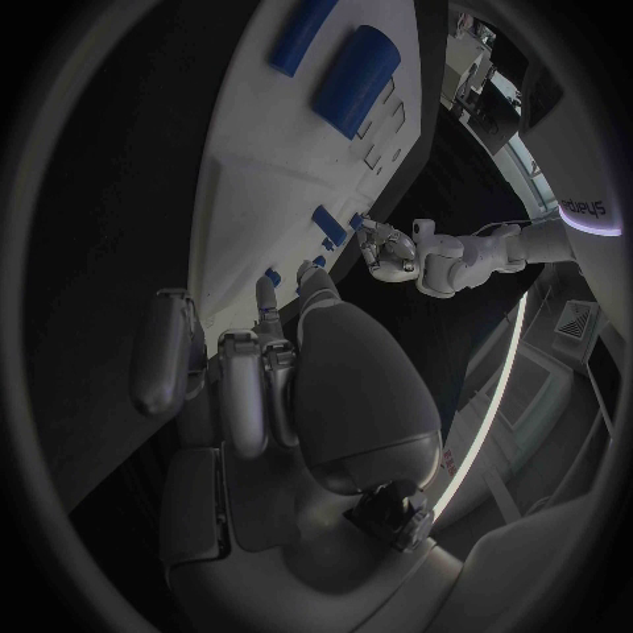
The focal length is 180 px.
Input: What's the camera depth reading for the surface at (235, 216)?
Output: 0.09 m
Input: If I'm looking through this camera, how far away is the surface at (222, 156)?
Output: 0.07 m
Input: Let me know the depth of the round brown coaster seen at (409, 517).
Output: I can't find the round brown coaster in this picture.
